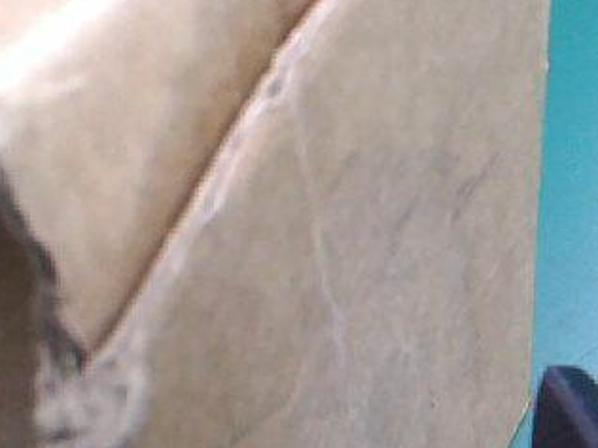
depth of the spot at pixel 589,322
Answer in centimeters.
Roughly 26.1 cm.
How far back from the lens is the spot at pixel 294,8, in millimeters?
Roughly 77 mm.
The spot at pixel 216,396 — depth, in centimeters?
Roughly 8.3 cm.
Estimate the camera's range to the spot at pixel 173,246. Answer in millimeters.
Roughly 71 mm.
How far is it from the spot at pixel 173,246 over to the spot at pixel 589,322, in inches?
Roughly 8.4 in.
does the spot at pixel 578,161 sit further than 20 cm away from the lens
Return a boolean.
True
